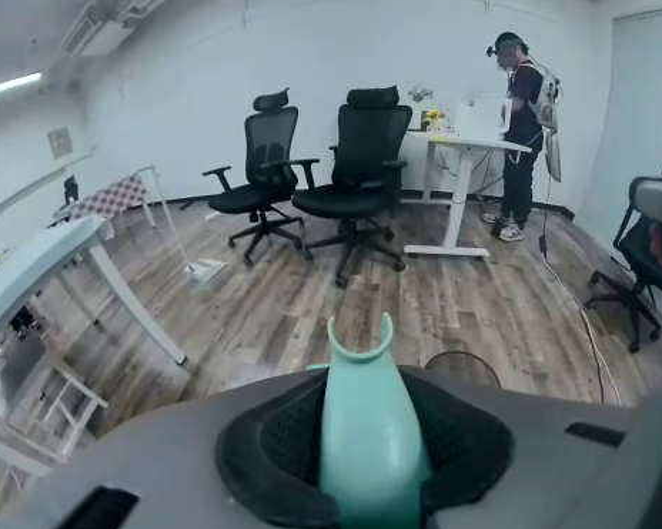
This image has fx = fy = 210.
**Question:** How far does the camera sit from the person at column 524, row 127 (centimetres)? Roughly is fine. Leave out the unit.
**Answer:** 108

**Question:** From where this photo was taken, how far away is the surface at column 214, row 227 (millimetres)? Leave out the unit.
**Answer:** 2175

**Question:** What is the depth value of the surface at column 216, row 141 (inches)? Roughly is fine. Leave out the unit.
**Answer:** 98

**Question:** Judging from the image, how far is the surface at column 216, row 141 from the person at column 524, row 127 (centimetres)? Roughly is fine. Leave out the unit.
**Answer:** 335

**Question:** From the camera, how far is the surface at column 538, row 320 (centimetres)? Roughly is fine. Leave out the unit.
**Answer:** 80

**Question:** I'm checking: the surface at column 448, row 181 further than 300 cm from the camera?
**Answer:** No

